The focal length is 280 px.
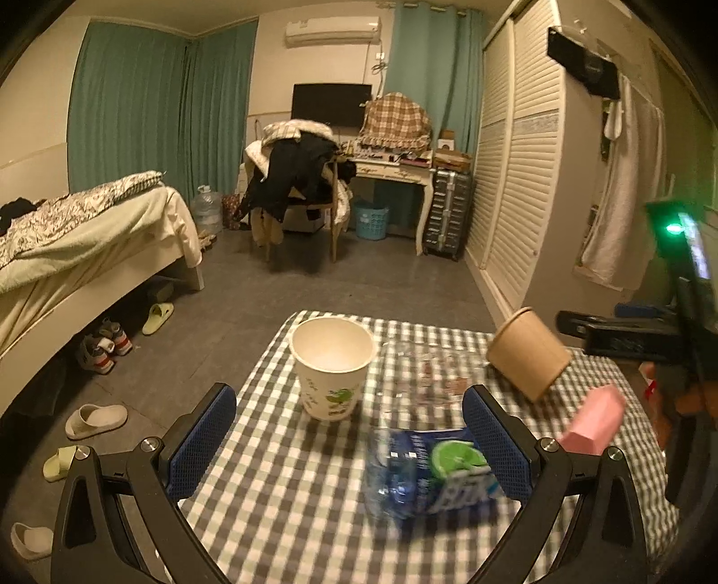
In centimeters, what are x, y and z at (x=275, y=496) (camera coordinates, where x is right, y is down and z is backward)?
(-5.7, 14.7, -17.4)

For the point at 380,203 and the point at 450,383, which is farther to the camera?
the point at 380,203

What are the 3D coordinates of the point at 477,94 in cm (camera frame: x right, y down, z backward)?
(111.7, -185.1, -167.3)

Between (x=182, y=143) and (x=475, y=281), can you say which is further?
(x=182, y=143)

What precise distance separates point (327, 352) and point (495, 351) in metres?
0.196

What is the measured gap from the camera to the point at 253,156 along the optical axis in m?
1.360

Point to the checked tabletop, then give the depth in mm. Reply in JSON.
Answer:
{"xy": [278, 494], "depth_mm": 176}

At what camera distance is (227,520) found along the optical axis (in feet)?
0.484

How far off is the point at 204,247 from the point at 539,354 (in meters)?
2.232

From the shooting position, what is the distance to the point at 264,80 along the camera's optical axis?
1.990 m

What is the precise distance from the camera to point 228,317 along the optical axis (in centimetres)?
124.2

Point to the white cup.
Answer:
(332, 366)

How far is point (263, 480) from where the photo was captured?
0.185m

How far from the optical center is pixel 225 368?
3.173 ft

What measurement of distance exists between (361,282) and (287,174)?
0.763m

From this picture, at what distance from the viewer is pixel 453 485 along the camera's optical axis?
0.140 metres

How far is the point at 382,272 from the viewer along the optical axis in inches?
71.79

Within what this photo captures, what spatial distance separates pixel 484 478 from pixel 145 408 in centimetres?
102.1

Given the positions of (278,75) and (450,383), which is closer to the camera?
(450,383)
